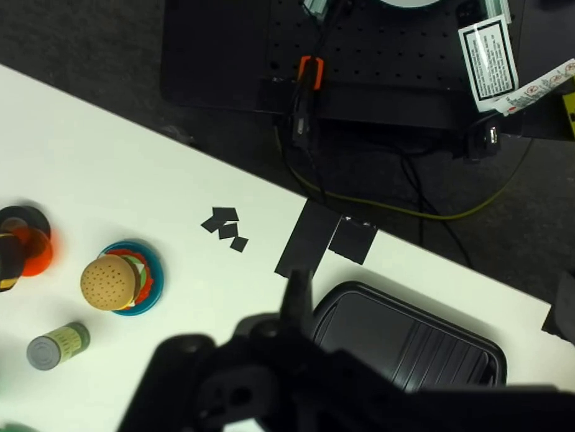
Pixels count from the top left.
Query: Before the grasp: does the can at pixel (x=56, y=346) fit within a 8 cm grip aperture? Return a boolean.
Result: true
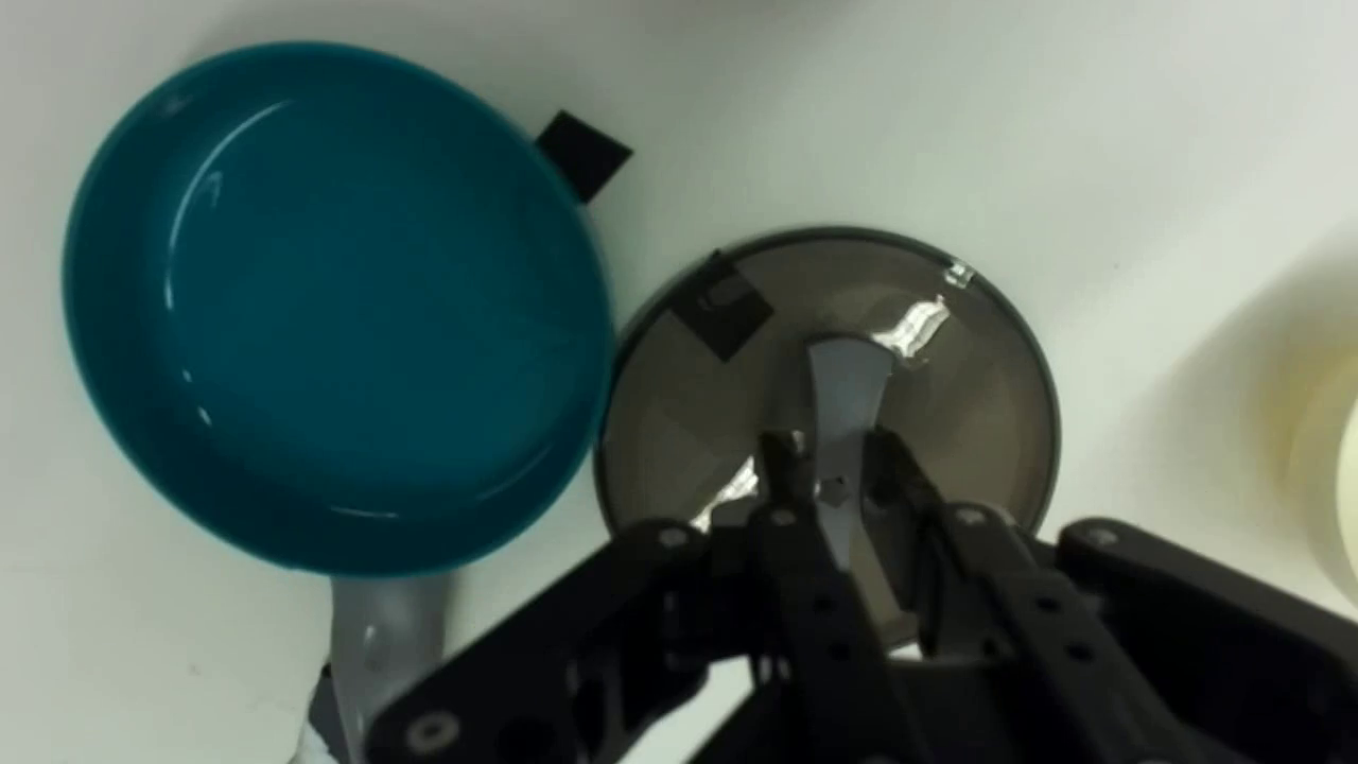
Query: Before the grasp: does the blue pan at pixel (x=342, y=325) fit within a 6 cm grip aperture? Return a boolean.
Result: false
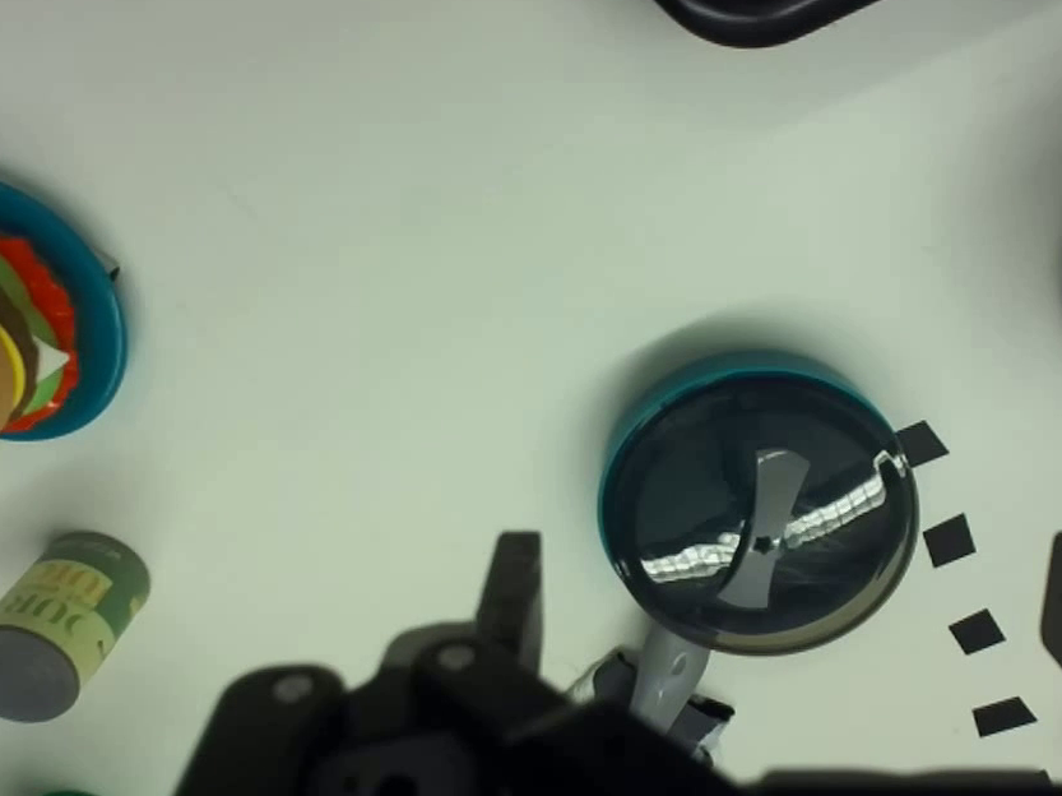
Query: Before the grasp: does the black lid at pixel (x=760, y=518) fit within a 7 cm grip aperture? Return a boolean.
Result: false
